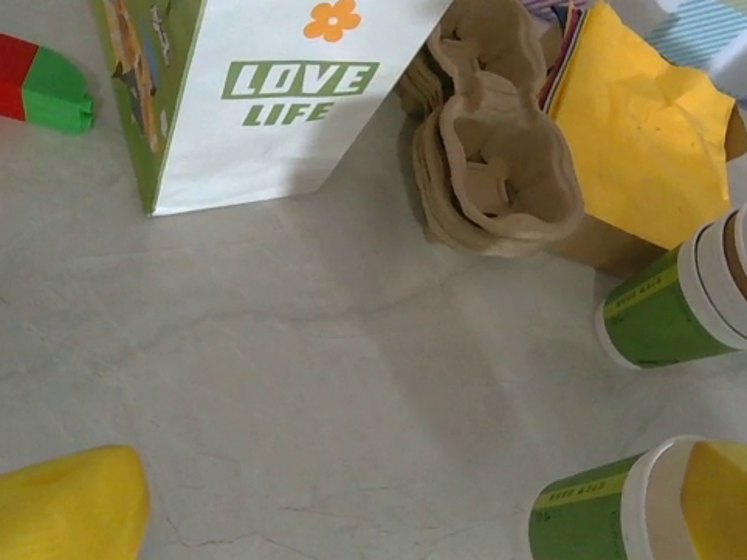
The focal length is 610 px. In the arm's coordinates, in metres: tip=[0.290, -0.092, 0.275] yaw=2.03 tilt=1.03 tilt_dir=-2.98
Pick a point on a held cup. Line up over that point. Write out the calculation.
Held cup: pixel (595, 540)
Where the gripper would land: (177, 550)
Offset right in the picture ≈ 0.182 m
Offset up in the picture ≈ 0.004 m
Picture right, in the arm's axes = (cos(yaw), sin(yaw)) = (cos(2.03), sin(2.03)) = (-0.443, 0.896)
Picture up, in the arm's axes = (-sin(yaw), cos(yaw)) = (-0.896, -0.443)
Move = offset right × picture right + offset up × picture up = 0.182 × (-0.443, 0.896) + 0.004 × (-0.896, -0.443) = (-0.084, 0.161) m
New position = tip + move = (0.290, -0.092) + (-0.084, 0.161) = (0.206, 0.069) m
Length of the move = √((-0.084)² + 0.161²) = 0.182 m
Lined up to begin with (within 0.02 m)? 0.182 ≥ 0.02, so no
